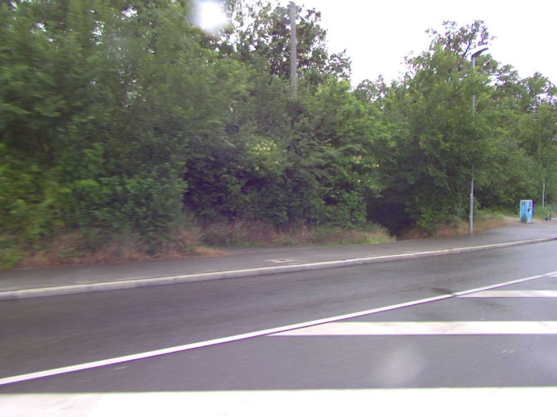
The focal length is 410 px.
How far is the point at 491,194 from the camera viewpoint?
40159mm

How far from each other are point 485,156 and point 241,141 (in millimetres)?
11017

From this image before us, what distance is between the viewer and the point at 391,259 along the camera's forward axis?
11275mm

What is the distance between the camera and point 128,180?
32.6 feet

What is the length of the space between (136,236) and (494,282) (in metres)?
7.83

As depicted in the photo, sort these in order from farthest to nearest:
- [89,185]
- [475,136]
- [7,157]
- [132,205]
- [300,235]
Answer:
[475,136] > [300,235] > [132,205] > [89,185] > [7,157]

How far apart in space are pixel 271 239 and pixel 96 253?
6511 mm

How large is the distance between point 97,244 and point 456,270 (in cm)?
815

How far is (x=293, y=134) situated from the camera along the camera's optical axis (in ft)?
49.5

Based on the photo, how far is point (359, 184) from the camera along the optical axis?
54.5 feet

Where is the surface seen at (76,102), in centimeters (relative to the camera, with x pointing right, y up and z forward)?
(-413, 207, 800)

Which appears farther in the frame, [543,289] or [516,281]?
[516,281]

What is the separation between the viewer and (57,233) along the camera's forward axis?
29.5ft

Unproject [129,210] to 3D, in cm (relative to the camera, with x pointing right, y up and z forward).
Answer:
(-374, -6, 1001)

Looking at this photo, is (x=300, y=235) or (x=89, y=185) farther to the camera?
(x=300, y=235)

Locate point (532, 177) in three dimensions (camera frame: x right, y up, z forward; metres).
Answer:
(22.59, 2.69, 38.88)

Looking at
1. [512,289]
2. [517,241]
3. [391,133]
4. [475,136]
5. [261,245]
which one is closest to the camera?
[512,289]

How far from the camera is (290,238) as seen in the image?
14376mm

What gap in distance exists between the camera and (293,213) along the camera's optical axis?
1566cm

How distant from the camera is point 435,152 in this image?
1743 cm

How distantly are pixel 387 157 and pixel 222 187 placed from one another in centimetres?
770

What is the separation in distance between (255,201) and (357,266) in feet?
19.4

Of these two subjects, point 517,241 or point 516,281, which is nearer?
point 516,281
